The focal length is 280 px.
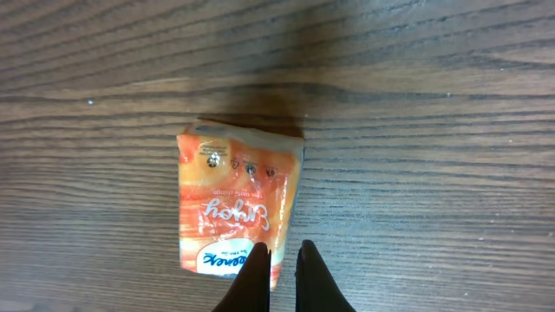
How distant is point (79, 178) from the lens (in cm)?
16.4

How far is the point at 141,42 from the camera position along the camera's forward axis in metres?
0.126

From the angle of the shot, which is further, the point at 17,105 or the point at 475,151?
the point at 17,105

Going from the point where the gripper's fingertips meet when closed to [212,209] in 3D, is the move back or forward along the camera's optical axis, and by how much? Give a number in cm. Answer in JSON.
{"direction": "forward", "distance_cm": 2.6}

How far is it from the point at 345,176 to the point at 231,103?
0.209 feet

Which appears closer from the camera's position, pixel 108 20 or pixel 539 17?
pixel 539 17

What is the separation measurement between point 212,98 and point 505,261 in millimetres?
164

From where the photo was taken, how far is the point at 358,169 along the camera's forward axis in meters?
0.133

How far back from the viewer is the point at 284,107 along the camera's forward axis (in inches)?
4.99

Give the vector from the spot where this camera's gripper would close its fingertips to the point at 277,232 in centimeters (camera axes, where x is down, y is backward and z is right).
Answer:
(-0.1, -2.7, 0.0)

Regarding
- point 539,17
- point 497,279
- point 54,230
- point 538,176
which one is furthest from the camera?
point 54,230

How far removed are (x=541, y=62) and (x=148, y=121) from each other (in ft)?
0.551

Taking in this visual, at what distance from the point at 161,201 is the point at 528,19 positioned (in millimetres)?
183

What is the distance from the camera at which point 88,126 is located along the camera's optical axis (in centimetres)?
14.9

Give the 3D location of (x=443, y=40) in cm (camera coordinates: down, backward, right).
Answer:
(-4.4, -10.6, 6.3)

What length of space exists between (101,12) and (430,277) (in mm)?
208

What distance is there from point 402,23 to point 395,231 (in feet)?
0.319

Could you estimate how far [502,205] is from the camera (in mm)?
128

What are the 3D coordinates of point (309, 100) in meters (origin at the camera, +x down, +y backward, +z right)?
(-0.024, -0.124, 0.013)

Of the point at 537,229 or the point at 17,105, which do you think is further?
the point at 17,105

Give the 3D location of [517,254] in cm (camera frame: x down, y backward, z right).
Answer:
(4.8, -13.7, 11.7)

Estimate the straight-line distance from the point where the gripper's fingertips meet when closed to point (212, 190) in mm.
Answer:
41

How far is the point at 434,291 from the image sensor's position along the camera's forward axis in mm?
154

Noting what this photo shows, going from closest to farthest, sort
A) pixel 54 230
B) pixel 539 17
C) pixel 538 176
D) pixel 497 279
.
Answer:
pixel 539 17
pixel 538 176
pixel 497 279
pixel 54 230

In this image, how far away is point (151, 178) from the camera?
15.6 centimetres

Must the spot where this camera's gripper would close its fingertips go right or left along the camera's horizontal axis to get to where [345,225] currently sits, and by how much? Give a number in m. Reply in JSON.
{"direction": "right", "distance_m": 0.036}

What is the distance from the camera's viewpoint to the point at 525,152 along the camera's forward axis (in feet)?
0.383
